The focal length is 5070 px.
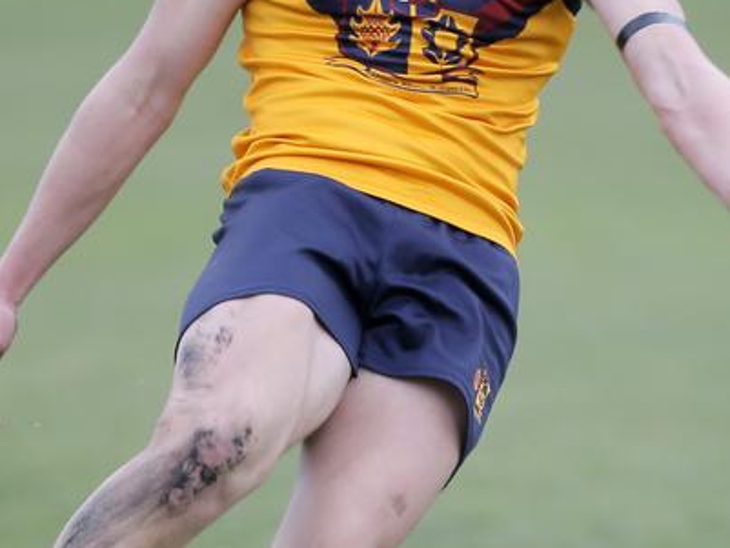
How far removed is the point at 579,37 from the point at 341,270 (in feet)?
163

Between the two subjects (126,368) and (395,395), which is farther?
(126,368)

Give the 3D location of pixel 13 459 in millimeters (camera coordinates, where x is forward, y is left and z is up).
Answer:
(21731, 1506, -796)

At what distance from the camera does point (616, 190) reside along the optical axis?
126 ft

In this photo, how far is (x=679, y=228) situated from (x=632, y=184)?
147 inches

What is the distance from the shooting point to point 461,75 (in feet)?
35.8

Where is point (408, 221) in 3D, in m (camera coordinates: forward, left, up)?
(10.63, -0.09, 0.11)

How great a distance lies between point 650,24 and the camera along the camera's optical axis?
10.8m

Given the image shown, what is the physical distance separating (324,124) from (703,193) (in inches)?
1108

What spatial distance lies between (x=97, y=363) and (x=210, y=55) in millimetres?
14609

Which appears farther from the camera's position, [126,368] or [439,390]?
[126,368]

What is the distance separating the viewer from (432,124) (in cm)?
1083

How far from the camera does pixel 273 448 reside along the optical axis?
392 inches

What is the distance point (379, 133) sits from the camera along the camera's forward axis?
10.7m

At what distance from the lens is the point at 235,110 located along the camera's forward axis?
151 ft

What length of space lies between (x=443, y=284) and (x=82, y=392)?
13870 mm

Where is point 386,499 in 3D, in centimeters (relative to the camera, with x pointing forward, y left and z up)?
(1029, -4, -46)

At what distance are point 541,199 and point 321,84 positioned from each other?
26.4 m

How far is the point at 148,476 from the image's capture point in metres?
9.90

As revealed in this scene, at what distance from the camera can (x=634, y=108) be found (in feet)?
159
